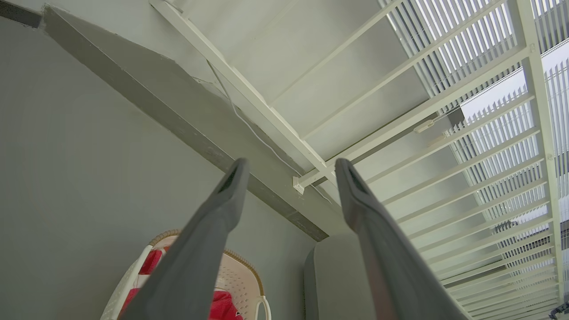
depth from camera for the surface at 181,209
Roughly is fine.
0.60 metres
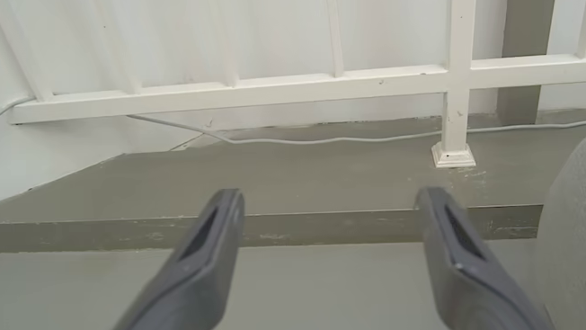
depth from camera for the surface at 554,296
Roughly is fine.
0.46 metres
